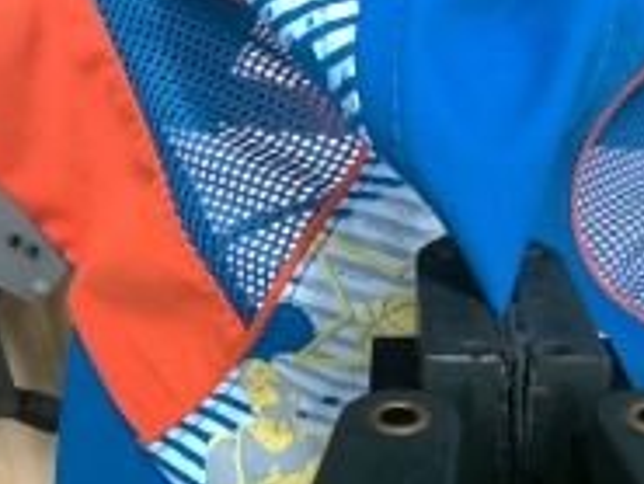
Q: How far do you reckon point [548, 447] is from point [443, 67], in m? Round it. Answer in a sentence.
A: The 3D distance between point [548, 447] and point [443, 67] comes to 0.05 m.
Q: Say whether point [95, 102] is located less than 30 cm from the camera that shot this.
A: Yes
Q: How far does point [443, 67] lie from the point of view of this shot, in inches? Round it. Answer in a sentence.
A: From the lens, point [443, 67] is about 4 in away.
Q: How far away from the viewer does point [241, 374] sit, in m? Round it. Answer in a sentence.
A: Point [241, 374] is at a depth of 0.14 m.
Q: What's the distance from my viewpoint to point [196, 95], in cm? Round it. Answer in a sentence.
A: Point [196, 95] lies at roughly 14 cm from the camera.
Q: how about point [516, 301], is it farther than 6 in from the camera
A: No
